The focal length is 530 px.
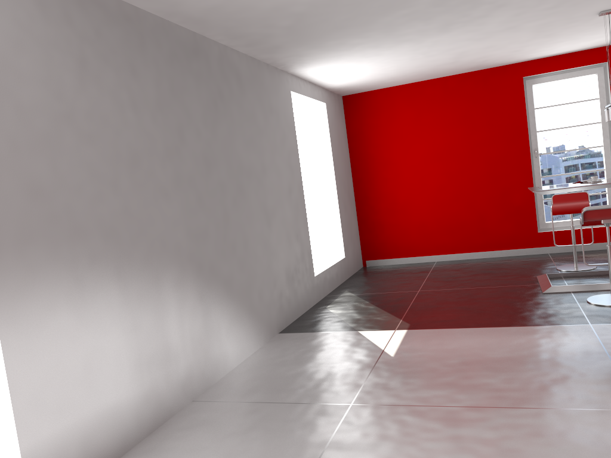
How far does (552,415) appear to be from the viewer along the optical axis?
8.86 feet

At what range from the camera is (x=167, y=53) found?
12.0ft

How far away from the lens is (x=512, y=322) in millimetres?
4339

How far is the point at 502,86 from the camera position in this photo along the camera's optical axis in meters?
7.17

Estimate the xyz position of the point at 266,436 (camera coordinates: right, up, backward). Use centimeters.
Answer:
(-21, -113, -288)

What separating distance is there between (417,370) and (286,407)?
0.94m

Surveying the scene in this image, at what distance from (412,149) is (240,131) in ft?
12.3

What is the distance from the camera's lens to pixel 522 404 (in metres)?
2.87

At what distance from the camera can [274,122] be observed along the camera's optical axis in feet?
17.5

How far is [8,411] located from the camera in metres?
2.29

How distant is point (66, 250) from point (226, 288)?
1.62m

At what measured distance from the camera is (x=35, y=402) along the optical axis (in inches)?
94.2

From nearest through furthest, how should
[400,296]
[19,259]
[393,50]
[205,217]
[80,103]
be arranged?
[19,259]
[80,103]
[205,217]
[393,50]
[400,296]

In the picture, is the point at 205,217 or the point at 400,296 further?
the point at 400,296

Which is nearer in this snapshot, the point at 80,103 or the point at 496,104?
the point at 80,103

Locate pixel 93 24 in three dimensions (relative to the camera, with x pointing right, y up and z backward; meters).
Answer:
(-1.20, 1.15, -2.99)

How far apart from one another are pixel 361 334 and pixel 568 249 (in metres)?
4.03

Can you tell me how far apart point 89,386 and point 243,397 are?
3.59 feet

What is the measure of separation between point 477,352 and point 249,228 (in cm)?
209

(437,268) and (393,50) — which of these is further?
(437,268)

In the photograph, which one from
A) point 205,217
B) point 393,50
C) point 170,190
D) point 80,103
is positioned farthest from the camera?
point 393,50

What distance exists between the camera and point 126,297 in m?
3.03

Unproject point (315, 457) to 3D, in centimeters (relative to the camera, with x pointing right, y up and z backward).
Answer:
(5, -112, -260)
